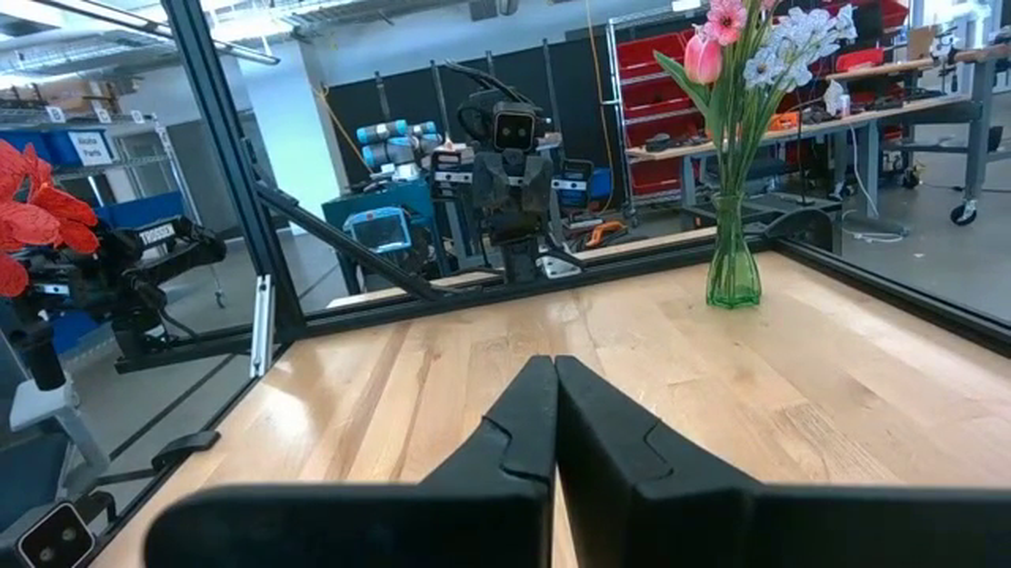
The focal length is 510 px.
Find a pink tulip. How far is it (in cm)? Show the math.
Pixel: (703, 56)
Edges: (702, 33), (702, 84)
Size in pixels = 84 - 33 = 51 px
Actual size ≈ 4.4 cm
Distance from the camera = focal length * actual size / size in pixels = 510 * 4.4 / 51 = 44.0 cm
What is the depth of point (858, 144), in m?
3.349
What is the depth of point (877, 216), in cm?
346.0
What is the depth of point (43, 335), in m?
0.654
